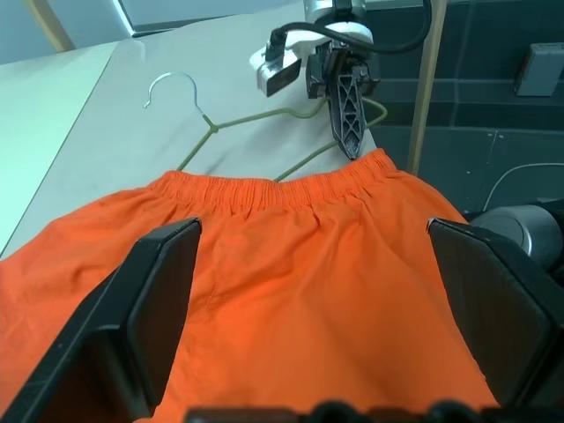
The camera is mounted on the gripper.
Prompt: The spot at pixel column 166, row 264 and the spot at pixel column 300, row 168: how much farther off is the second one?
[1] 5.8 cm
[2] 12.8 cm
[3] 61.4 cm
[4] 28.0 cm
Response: [4] 28.0 cm

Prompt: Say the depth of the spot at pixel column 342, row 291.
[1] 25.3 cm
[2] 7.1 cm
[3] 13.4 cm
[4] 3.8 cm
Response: [1] 25.3 cm

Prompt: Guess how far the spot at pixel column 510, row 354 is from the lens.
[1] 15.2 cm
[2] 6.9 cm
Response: [2] 6.9 cm

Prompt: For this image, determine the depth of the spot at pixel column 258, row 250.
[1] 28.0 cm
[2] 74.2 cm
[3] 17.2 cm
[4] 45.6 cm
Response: [1] 28.0 cm

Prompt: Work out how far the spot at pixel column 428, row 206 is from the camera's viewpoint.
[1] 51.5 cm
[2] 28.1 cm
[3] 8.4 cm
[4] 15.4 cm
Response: [2] 28.1 cm

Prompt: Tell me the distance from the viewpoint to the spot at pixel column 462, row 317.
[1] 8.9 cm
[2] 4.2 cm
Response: [1] 8.9 cm

